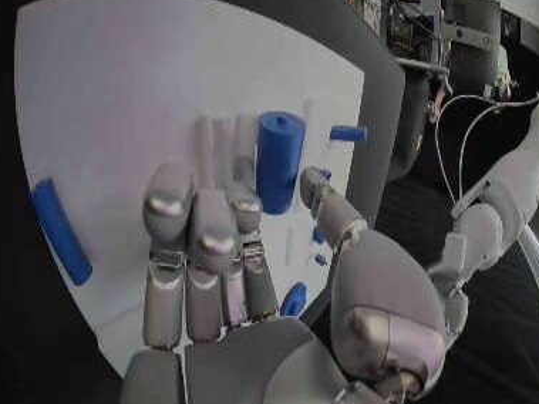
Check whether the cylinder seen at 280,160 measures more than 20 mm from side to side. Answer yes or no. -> Yes.
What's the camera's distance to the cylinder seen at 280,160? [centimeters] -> Roughly 13.1 cm.
